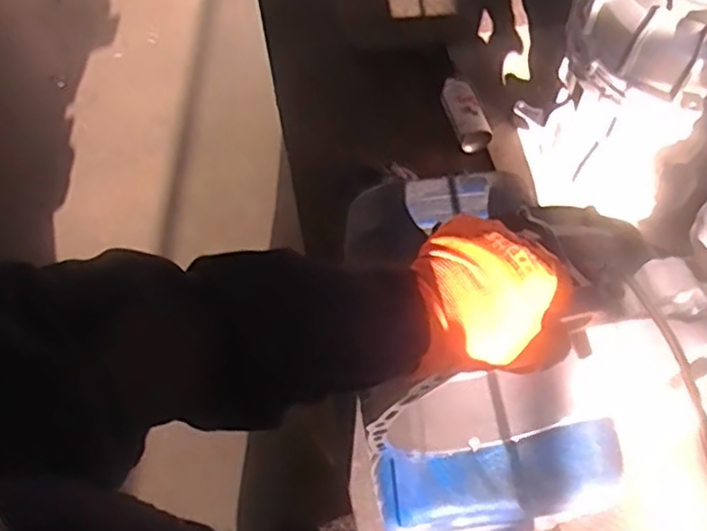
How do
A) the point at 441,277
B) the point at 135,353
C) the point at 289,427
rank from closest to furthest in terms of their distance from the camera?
1. the point at 135,353
2. the point at 441,277
3. the point at 289,427

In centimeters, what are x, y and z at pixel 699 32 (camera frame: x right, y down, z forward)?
(45.8, -30.8, 87.6)

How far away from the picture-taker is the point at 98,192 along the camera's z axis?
1.816 meters

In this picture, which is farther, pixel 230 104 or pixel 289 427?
pixel 230 104

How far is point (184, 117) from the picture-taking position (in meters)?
1.910

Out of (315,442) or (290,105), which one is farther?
(290,105)

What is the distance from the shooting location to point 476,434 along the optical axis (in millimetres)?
752

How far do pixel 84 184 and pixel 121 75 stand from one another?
0.376m

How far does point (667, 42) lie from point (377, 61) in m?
0.657

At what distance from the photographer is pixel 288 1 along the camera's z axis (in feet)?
4.993

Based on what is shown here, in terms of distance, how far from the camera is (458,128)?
1.229 meters

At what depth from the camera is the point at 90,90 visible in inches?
76.29

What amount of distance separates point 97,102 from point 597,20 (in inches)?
56.80

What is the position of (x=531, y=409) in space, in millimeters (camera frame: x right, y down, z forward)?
(205, 165, 763)

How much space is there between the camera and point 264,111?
6.274ft

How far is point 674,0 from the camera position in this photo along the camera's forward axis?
2.748 feet

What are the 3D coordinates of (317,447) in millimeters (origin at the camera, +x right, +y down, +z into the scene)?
(-67, 337, 1224)

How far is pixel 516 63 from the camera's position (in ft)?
4.413

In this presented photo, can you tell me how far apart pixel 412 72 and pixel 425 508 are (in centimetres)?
95.3

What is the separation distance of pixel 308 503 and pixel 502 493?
2.170 feet

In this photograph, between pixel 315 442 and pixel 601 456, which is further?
pixel 315 442

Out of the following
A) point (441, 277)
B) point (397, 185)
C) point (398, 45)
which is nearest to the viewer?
point (441, 277)

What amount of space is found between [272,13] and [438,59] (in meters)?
0.433
